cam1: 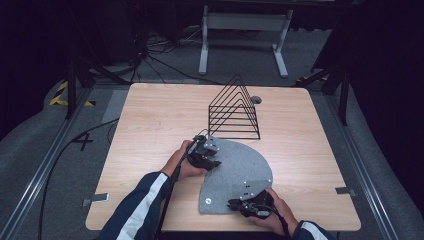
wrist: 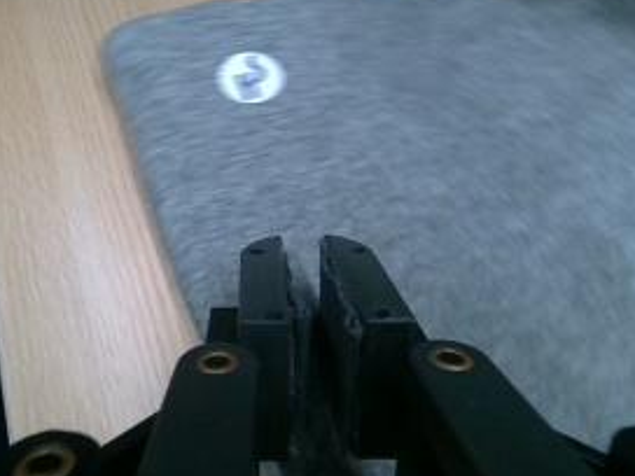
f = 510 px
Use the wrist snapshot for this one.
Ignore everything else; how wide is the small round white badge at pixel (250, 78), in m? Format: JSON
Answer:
{"result_m": 0.03}
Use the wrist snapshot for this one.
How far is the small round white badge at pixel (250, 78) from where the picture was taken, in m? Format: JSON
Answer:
{"result_m": 0.20}
